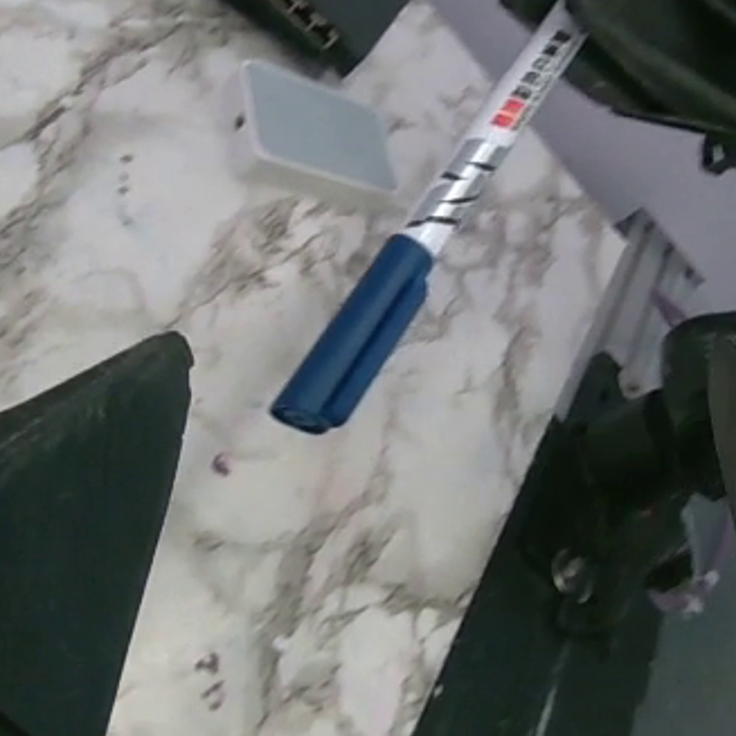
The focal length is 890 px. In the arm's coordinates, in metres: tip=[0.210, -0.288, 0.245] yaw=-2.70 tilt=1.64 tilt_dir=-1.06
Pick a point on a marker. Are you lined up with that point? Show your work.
Marker: at (368, 329)
Where the gripper would land if lowered straight down: (372, 408)
Error right in the picture: about -0.007 m
Error up in the picture: about 0.011 m
Picture right, in the arm's axes = (cos(yaw), sin(yaw)) = (cos(-2.70), sin(-2.70)) = (-0.904, -0.427)
Picture up, in the arm's axes = (-sin(yaw), cos(yaw)) = (0.427, -0.904)
Move = error right * picture right + error up * picture up = -0.007 * (-0.904, -0.427) + 0.011 * (0.427, -0.904) = (0.011, -0.007) m
Target = tip + move = (0.210, -0.288) + (0.011, -0.007) = (0.221, -0.295) m
Length of the move = sqrt(0.011^2 + (-0.007)^2) = 0.013 m
Lined up (within 0.02 m)? 0.013 < 0.02, so yes
